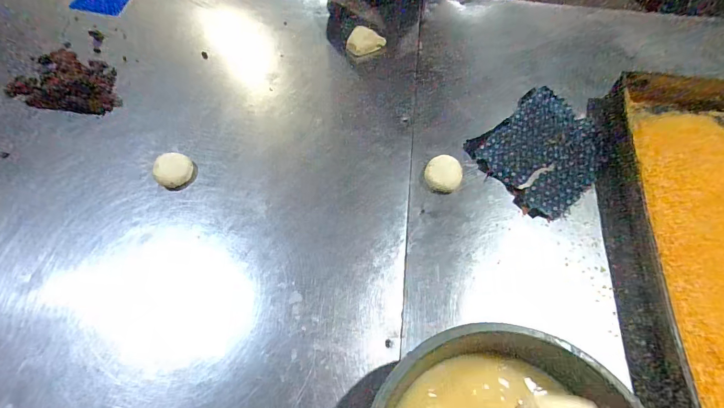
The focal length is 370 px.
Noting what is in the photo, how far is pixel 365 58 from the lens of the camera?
818mm

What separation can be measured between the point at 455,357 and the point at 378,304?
0.144 metres

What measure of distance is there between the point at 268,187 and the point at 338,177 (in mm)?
127

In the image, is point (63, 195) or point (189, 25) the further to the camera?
point (189, 25)

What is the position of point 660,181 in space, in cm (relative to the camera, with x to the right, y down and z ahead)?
(52.1, -3.9, 65.3)

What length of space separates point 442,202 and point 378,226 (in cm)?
12.0

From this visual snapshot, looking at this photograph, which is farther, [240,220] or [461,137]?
[461,137]

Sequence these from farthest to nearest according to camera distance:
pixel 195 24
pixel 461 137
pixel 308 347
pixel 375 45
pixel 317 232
pixel 195 24 > pixel 375 45 > pixel 461 137 > pixel 317 232 > pixel 308 347

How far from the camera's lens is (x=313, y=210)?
2.127 feet

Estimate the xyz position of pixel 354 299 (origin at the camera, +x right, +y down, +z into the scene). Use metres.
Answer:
(-0.011, 0.146, 0.571)

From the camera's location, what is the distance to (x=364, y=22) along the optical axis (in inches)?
33.61

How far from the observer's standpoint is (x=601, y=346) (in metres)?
0.539

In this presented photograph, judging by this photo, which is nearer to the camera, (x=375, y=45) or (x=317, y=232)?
(x=317, y=232)

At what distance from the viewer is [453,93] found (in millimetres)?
772

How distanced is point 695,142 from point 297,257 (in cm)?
75.3

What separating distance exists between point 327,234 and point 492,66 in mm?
520

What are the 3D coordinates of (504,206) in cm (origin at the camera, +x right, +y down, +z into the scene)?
(24.4, 0.4, 64.2)

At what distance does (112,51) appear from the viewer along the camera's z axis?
0.857 m

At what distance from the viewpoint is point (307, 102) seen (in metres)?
0.769

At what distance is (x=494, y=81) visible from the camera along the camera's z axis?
790mm

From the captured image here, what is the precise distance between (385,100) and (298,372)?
1.746 ft

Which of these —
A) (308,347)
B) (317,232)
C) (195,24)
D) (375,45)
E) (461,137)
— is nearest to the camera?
(308,347)

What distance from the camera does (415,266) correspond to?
60.2 cm
